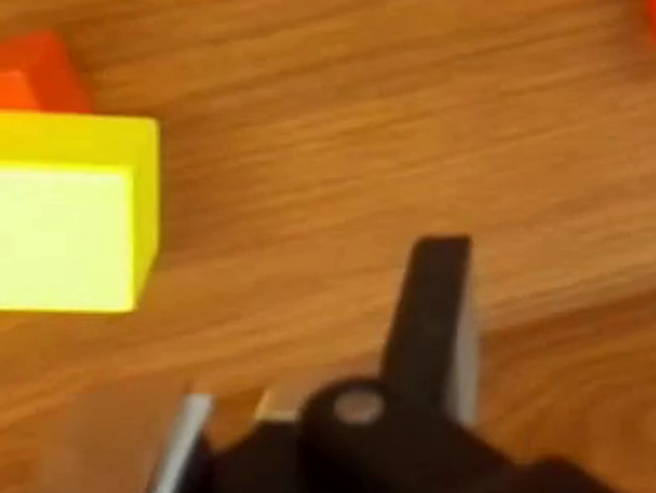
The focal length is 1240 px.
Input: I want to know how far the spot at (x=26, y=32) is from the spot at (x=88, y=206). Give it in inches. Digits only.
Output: 2.7
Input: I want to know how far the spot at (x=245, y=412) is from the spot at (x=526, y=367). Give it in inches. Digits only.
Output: 2.8
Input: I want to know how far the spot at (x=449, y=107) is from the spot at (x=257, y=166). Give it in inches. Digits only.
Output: 1.8
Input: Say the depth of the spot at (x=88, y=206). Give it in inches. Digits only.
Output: 9.2
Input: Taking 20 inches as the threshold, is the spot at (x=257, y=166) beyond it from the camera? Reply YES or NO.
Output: NO.
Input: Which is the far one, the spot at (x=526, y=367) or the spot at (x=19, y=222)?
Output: spot at (x=526, y=367)
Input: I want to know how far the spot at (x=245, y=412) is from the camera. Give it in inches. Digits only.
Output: 12.7
